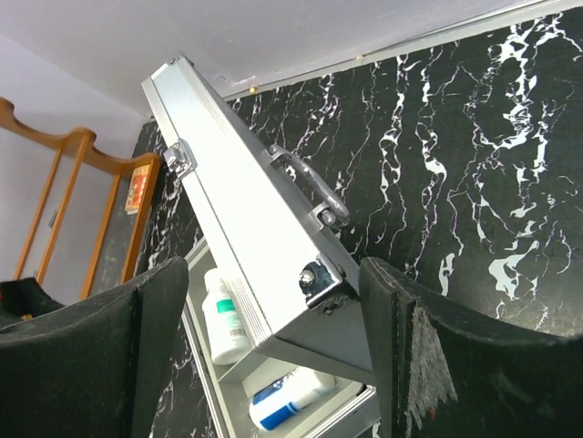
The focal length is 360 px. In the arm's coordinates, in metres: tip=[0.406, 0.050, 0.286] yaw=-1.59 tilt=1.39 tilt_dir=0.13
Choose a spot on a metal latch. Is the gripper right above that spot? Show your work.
Metal latch: at (178, 157)
Spot straight below the gripper: (272, 262)
Gap right in the image ≈ -0.055 m
Gap up in the image ≈ 0.069 m
Image right, in the arm's axes = (cos(yaw), sin(yaw)) = (cos(-1.59), sin(-1.59)) = (-0.019, -1.000)
Image up, in the arm's axes = (-sin(yaw), cos(yaw)) = (1.000, -0.019)
Move = gap right · image right + gap up · image up = -0.055 · (-0.019, -1.000) + 0.069 · (1.000, -0.019) = (0.070, 0.054) m
Target = tip + move = (0.406, 0.050) + (0.070, 0.054) = (0.476, 0.104) m
Length of the move = √(0.070² + 0.054²) = 0.088 m
Lined up (within 0.02 m)? 0.088 ≥ 0.02, so no
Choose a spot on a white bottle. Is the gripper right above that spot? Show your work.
White bottle: at (278, 401)
Spot straight below the gripper: (272, 262)
Gap right in the image ≈ -0.126 m
Gap up in the image ≈ -0.053 m
Image right, in the arm's axes = (cos(yaw), sin(yaw)) = (cos(-1.59), sin(-1.59)) = (-0.019, -1.000)
Image up, in the arm's axes = (-sin(yaw), cos(yaw)) = (1.000, -0.019)
Move = gap right · image right + gap up · image up = -0.126 · (-0.019, -1.000) + (-0.053) · (1.000, -0.019) = (-0.051, 0.127) m
Target = tip + move = (0.406, 0.050) + (-0.051, 0.127) = (0.355, 0.177) m
Length of the move = √((-0.051)² + 0.127²) = 0.137 m
Lined up (within 0.02 m)? 0.137 ≥ 0.02, so no
